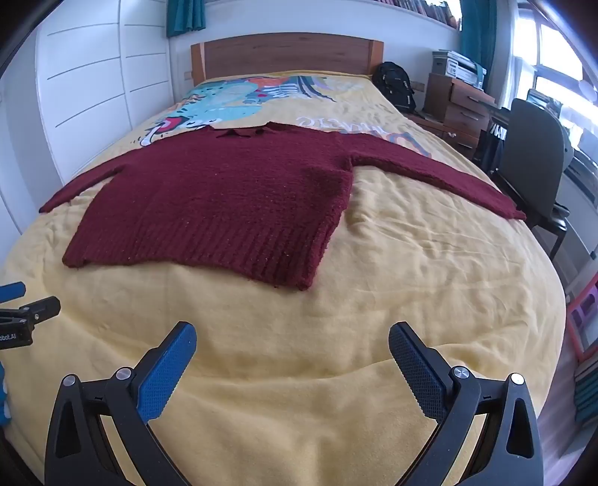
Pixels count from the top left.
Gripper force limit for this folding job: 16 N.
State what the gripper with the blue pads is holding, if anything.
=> Nothing; it's open and empty.
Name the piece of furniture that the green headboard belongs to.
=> The headboard is brown, not green; it belongs to the bed.
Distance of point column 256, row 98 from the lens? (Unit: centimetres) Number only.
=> 99.7
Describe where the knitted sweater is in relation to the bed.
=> The sweater is spread out on top of the bed.
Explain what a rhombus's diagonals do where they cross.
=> They bisect each other at right angles.
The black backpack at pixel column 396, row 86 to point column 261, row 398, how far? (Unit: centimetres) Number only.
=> 195.4
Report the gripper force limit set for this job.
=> 16 N
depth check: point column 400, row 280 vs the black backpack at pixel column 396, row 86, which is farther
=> black backpack at pixel column 396, row 86
